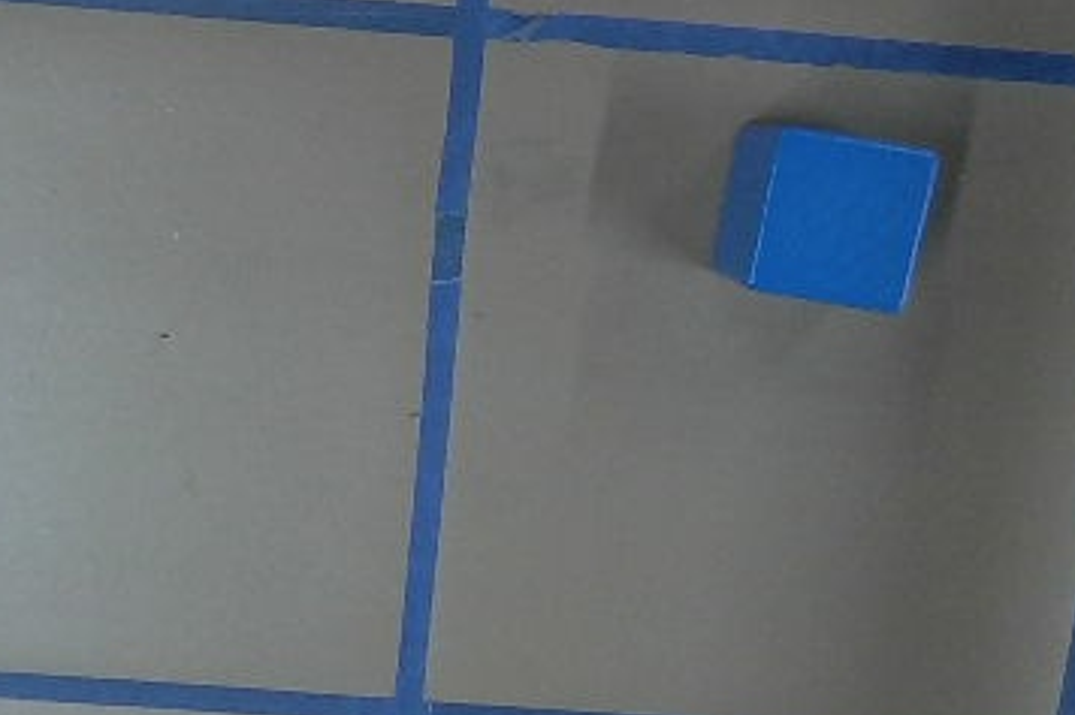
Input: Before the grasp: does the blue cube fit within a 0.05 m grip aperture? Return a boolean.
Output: false
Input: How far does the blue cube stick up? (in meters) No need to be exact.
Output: about 0.05 m
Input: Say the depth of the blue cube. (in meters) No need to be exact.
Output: about 0.42 m
